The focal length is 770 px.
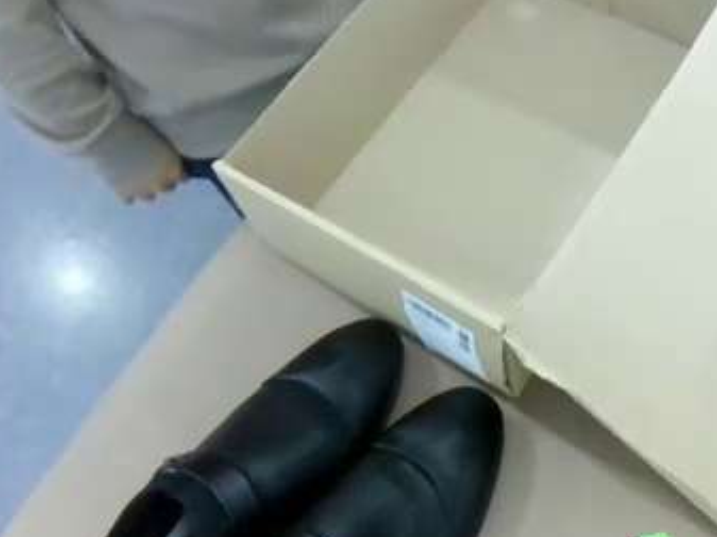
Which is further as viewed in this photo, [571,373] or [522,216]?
[522,216]

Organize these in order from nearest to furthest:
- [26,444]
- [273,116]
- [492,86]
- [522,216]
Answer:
[273,116], [522,216], [492,86], [26,444]

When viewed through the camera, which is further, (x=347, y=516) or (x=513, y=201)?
(x=513, y=201)

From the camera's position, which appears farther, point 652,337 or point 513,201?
point 513,201

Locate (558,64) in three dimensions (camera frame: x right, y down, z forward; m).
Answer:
(0.162, -0.168, 0.604)

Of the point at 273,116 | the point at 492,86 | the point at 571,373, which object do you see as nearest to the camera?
the point at 571,373

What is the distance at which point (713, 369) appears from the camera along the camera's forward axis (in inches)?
16.21

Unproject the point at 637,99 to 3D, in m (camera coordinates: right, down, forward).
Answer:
(0.217, -0.136, 0.573)

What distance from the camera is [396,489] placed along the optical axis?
432mm

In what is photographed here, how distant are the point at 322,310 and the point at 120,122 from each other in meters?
0.311

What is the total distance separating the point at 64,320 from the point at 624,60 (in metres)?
1.484

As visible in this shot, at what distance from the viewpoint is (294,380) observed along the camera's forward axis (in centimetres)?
48.5

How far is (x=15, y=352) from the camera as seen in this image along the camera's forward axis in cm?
173.1

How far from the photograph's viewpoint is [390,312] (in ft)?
1.652

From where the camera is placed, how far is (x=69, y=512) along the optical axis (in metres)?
0.532

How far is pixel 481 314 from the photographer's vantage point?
0.394 metres

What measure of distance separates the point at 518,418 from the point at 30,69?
47.8 cm

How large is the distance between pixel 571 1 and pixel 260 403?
1.422 ft

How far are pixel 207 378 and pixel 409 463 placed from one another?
181 millimetres

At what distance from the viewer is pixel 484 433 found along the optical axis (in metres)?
0.455

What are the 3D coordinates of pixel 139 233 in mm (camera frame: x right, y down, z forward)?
(-519, -89, 1790)

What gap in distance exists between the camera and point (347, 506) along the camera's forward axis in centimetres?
42.4

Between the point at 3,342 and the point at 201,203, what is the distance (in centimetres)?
59.8
